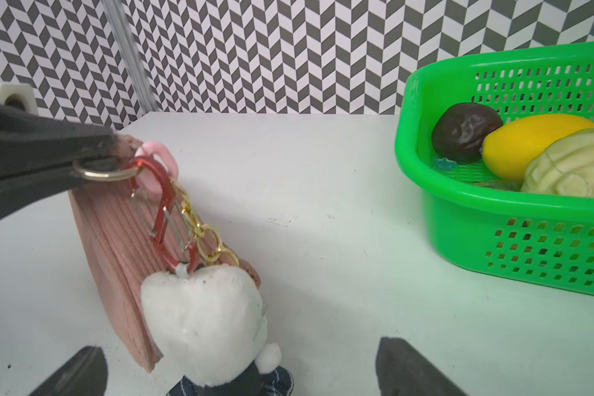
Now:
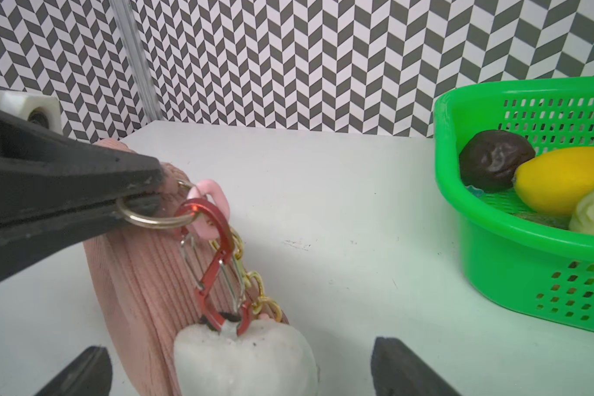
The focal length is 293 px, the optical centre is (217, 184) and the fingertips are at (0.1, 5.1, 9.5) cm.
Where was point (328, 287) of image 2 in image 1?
[305, 258]
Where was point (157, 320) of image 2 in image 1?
[126, 270]
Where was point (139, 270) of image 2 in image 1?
[106, 226]
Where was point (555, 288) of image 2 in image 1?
[500, 245]
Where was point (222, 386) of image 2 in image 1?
[176, 316]
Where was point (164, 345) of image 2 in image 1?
[134, 290]
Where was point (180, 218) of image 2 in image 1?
[126, 171]
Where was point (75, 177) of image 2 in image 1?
[33, 142]
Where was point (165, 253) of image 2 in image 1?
[129, 212]
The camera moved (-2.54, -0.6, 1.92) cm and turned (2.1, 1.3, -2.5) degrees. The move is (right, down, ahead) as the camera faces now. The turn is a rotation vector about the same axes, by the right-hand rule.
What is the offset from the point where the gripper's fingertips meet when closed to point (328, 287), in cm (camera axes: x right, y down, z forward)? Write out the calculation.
In image 1: (305, 258)
Lens distortion: small
With the camera's turn undone = (305, 258) rotated by (-2.1, -1.3, 2.5) degrees = (295, 273)
Shift in x = 295 − 328 = -33 px
Pixels from centre = 295 − 217 = 78 px
Depth = (focal length × move right − pixels from centre × move ahead) ÷ shift = (293 × (-2.54) − 78 × 1.92) ÷ (-33) = (-744.22 − 149.76) ÷ (-33) = -893.98 ÷ (-33) = 27.1 cm
Right of the camera ≈ 10.2 cm
Down from the camera ≈ 8.9 cm
From the fingertips = (right, down, depth) − fingertips = (10.2, 8.9, 27.1) − (0.1, 5.1, 9.5) = (10.1, 3.8, 17.6) cm
Between the fingers? no
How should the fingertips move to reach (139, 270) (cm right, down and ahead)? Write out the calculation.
In image 1: (106, 226)
Lens distortion: small
With the camera's turn undone = (106, 226) rotated by (-2.1, -1.3, 2.5) degrees = (96, 232)
Shift in x = 96 − 139 = -43 px
Pixels from centre = 96 − 217 = -121 px
Depth = (focal length × move right − pixels from centre × move ahead) ÷ shift = (293 × (-2.54) − (-121) × 1.92) ÷ (-43) = (-744.22 − (-232.32)) ÷ (-43) = -511.9 ÷ (-43) = 11.9 cm
Right of the camera ≈ -3.2 cm
Down from the camera ≈ 3.3 cm
From the fingertips = (right, down, depth) − fingertips = (-3.2, 3.3, 11.9) − (0.1, 5.1, 9.5) = (-3.3, -1.8, 2.4) cm
Between the fingers? no
